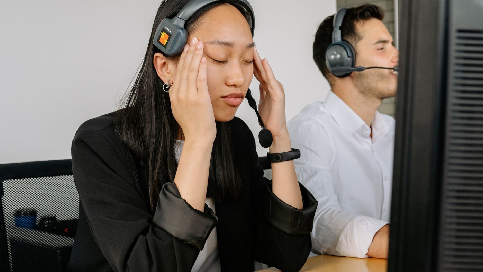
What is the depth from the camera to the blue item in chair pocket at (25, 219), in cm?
119.6
